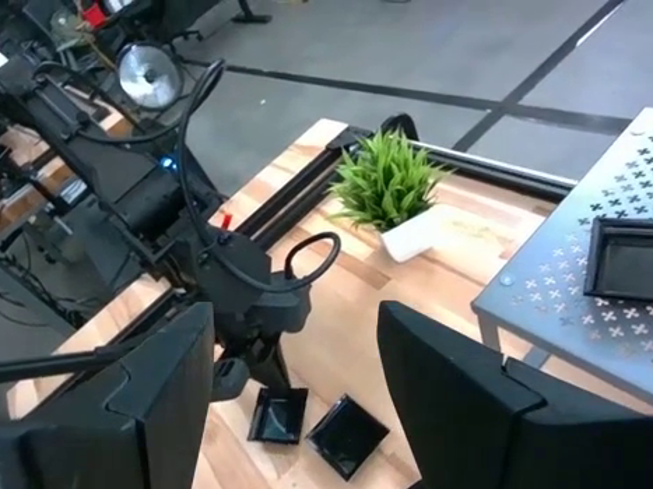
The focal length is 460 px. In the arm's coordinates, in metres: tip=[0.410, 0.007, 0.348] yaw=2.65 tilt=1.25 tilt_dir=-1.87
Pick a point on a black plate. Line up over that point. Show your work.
Black plate: at (347, 433)
Where the gripper would land: below the image
Error right in the image ≈ -0.113 m
Error up in the image ≈ 0.146 m
Image right, in the arm's axes = (cos(yaw), sin(yaw)) = (cos(2.65), sin(2.65)) = (-0.882, 0.472)
Image up, in the arm's axes = (-sin(yaw), cos(yaw)) = (-0.472, -0.882)
Move = error right × image right + error up × image up = -0.113 × (-0.882, 0.472) + 0.146 × (-0.472, -0.882) = (0.031, -0.182) m
Target = tip + move = (0.410, 0.007) + (0.031, -0.182) = (0.441, -0.175) m
Length of the move = √(0.031² + (-0.182)²) = 0.185 m
Already lined up (within 0.02 m)? 0.185 ≥ 0.02, so no
